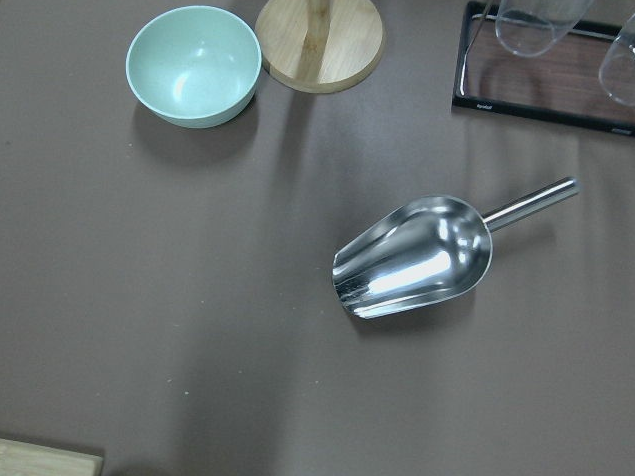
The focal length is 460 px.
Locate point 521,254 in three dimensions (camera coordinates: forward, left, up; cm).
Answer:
(45.8, -20.2, -1.6)

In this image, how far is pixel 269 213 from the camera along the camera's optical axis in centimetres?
46.9

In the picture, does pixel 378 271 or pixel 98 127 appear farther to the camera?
pixel 98 127

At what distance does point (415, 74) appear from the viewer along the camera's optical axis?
51.9 centimetres

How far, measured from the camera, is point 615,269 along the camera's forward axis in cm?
45.3

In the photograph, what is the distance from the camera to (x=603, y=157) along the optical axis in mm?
489

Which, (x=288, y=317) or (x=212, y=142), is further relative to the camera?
(x=212, y=142)

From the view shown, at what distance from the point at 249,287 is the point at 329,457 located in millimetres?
168

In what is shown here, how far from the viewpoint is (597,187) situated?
47.8 cm

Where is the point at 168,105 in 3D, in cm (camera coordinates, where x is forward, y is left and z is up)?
(48.9, 15.8, 14.0)

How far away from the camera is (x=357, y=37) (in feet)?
1.709

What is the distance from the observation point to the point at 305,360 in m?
0.427

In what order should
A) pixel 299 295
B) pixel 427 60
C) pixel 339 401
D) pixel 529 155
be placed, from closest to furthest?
1. pixel 339 401
2. pixel 299 295
3. pixel 529 155
4. pixel 427 60

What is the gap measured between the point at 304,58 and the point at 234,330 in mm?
304

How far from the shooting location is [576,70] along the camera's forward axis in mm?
518

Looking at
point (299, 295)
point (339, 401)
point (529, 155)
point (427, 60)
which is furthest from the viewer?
point (427, 60)

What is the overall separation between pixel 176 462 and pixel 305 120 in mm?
355

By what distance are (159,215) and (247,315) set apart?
137 mm

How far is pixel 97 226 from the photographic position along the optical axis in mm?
464

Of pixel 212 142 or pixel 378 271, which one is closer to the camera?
pixel 378 271

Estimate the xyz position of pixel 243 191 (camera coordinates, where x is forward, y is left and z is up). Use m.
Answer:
(0.476, 0.076, 0.048)

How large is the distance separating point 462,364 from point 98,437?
332 millimetres

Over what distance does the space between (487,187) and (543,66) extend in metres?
0.167
